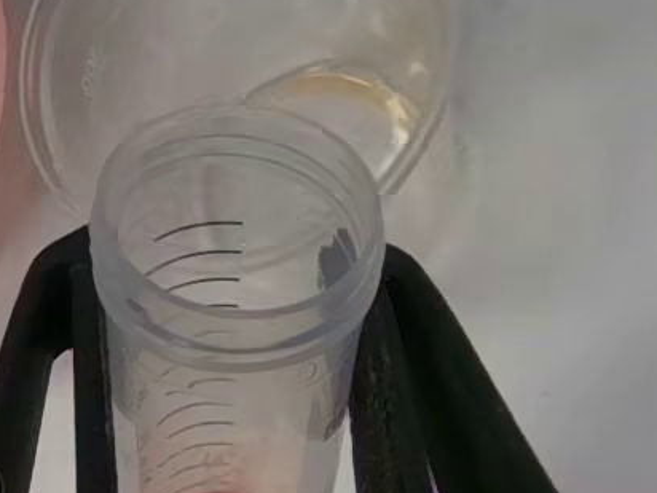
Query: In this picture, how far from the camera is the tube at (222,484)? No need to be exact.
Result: approximately 12 cm
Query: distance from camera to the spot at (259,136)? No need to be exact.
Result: approximately 12 cm
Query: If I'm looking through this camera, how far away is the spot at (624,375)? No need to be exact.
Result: approximately 27 cm
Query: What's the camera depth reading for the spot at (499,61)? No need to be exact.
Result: approximately 29 cm
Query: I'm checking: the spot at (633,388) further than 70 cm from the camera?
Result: nope
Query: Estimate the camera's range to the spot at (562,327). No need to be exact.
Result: approximately 28 cm
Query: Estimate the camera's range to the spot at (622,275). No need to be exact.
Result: approximately 28 cm
